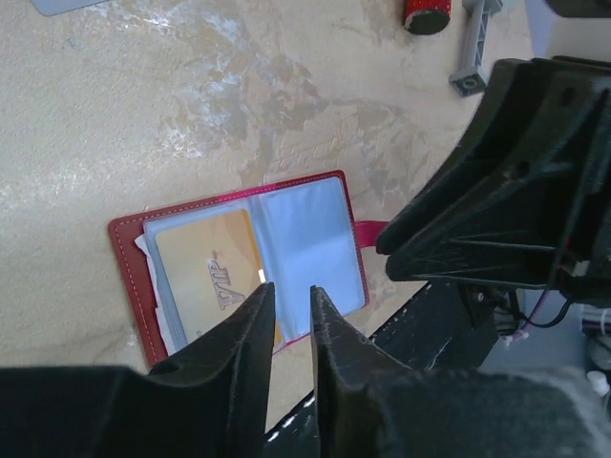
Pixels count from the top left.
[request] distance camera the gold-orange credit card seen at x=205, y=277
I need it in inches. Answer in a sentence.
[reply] From the lens, the gold-orange credit card seen at x=205, y=277 is about 7.8 inches away.
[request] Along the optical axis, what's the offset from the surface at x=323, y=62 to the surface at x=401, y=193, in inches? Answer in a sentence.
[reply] The offset in depth of the surface at x=401, y=193 relative to the surface at x=323, y=62 is 2.2 inches.
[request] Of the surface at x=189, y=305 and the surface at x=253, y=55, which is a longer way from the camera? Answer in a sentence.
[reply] Of the surface at x=189, y=305 and the surface at x=253, y=55, the one farther from the camera is the surface at x=253, y=55.
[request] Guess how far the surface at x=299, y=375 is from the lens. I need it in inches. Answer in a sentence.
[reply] The surface at x=299, y=375 appears at a camera distance of 9.8 inches.
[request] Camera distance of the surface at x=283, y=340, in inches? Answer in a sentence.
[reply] The distance between the lens and the surface at x=283, y=340 is 9.1 inches.
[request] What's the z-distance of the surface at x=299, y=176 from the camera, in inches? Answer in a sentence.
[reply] The z-distance from the camera to the surface at x=299, y=176 is 10.0 inches.
